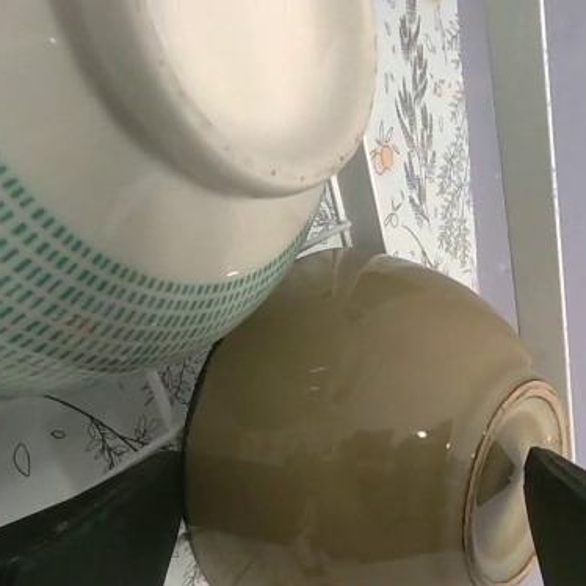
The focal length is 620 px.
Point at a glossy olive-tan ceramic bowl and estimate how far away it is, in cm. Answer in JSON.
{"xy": [328, 394], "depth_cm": 12.4}
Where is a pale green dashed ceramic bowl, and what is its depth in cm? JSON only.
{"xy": [46, 206], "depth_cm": 7.4}
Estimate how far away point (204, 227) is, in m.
0.088
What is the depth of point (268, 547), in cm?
12.6
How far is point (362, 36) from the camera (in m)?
0.097
